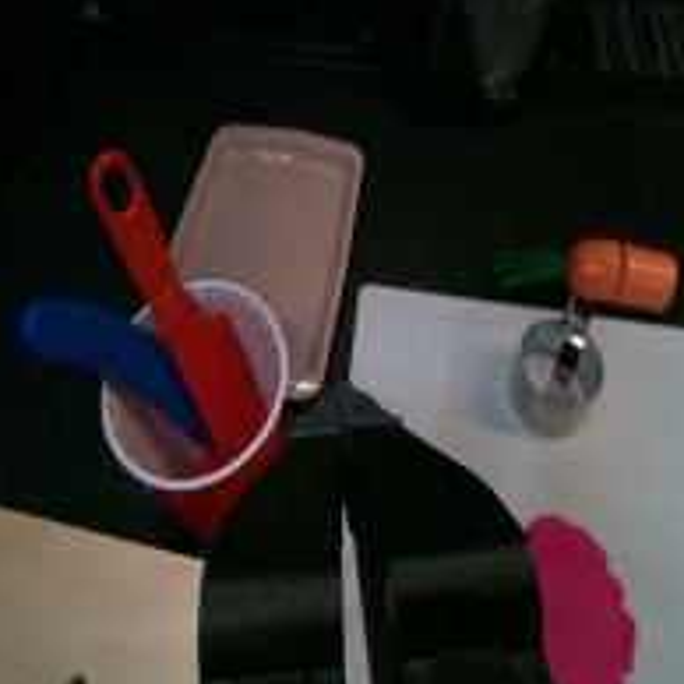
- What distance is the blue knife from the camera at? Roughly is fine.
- 27 centimeters
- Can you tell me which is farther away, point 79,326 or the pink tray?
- the pink tray
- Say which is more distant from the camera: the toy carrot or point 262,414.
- the toy carrot
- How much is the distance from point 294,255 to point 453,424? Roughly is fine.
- 16 centimeters
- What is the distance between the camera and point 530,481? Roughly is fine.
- 37 centimeters
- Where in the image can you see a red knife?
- 149,245
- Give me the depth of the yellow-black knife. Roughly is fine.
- There isn't a yellow-black knife in this view.
